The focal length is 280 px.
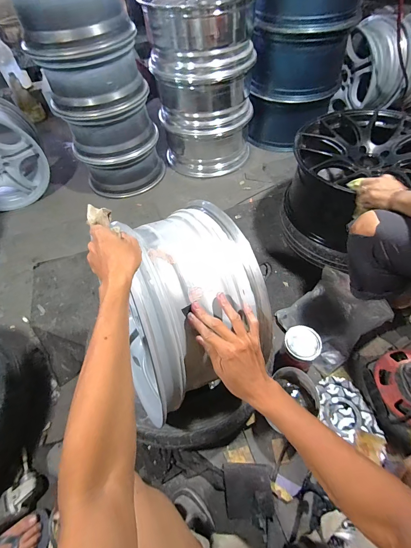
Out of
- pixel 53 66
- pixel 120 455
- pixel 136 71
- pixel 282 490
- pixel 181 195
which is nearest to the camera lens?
pixel 120 455

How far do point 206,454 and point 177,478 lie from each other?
9.8cm

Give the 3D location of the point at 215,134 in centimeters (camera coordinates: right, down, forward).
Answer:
(4.9, -71.2, 141.0)

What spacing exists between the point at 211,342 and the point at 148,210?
1033 mm

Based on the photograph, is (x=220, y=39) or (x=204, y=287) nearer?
(x=204, y=287)

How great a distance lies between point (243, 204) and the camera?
1316mm

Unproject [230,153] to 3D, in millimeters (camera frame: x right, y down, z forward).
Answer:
(136, -653, 1491)

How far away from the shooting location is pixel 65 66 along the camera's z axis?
1.02 m

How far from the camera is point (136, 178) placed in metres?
1.46

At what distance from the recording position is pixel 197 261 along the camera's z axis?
1.704 ft

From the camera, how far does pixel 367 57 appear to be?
1.32 meters

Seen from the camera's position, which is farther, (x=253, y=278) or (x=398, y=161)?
(x=398, y=161)

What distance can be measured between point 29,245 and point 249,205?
3.381ft

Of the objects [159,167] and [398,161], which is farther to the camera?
[159,167]

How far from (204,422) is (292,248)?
0.72m

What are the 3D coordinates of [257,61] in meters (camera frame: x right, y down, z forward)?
(0.240, -0.980, 1.275)

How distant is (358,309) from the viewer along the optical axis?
863 millimetres

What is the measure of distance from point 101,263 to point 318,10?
1393 millimetres

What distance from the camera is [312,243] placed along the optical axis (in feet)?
3.28

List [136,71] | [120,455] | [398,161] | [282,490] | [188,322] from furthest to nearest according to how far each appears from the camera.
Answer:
[136,71]
[398,161]
[282,490]
[188,322]
[120,455]

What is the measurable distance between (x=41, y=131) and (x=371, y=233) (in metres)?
2.03

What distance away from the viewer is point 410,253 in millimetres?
630

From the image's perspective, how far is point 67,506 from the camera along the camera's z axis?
251mm
